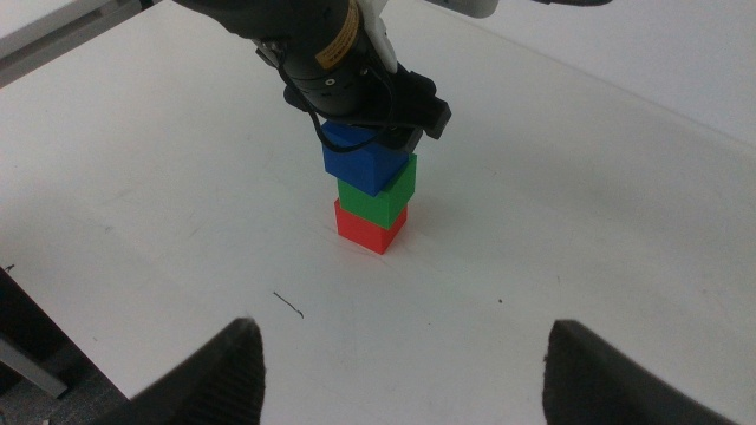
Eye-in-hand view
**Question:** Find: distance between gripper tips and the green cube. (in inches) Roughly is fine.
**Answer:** 13 inches

